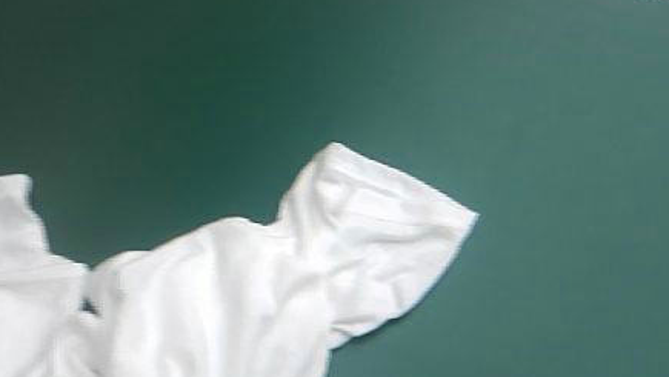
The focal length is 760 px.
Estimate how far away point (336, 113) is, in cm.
56.2
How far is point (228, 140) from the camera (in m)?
0.55
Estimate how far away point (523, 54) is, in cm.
59.6
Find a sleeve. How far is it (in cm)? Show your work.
Location: (379, 231)
Edge pixels: (281, 204), (425, 294)
Span in pixels = sqrt((425 - 281)^2 + (294 - 204)^2) = 170 px
Real span: about 11.7 cm
Distance = focal length * real span / span in pixels = 760 * 11.7 / 170 = 52.3 cm
